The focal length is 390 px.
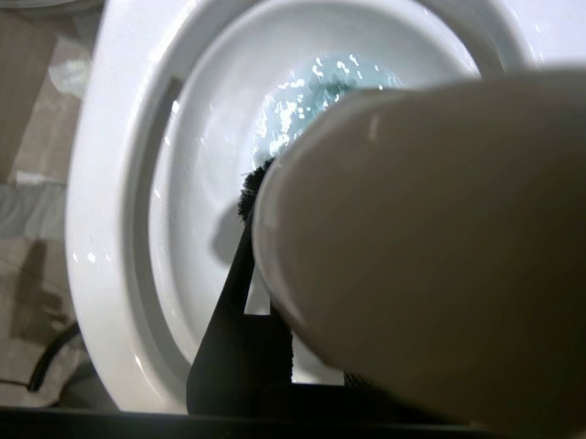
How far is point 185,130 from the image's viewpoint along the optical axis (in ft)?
1.177

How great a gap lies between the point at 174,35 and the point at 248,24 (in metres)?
0.088

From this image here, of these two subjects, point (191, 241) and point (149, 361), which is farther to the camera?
point (191, 241)

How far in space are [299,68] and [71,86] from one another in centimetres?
49.8

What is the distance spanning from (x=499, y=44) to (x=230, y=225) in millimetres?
287

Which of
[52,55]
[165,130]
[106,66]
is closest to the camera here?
[106,66]

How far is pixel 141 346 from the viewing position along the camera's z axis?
0.308m

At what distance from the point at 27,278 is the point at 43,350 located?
147 mm

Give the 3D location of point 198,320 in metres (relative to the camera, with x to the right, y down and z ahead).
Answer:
(-0.094, 0.099, 0.387)

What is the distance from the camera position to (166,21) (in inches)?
10.54

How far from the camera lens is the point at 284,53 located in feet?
1.250

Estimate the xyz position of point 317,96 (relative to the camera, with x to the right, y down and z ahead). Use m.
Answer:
(0.026, -0.140, 0.451)

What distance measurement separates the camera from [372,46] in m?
0.382

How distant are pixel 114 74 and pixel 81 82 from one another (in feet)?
1.627

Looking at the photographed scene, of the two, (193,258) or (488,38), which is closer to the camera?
(488,38)

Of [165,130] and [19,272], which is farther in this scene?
[19,272]

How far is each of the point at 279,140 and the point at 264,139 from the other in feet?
0.057

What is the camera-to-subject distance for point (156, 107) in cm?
29.6

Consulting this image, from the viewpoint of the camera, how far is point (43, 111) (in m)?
0.694

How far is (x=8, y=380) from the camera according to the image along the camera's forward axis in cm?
75.6

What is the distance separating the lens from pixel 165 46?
270 mm

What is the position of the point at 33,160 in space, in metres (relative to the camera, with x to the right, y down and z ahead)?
(-0.481, -0.110, 0.707)

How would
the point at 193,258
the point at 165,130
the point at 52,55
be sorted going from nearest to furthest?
the point at 165,130, the point at 193,258, the point at 52,55
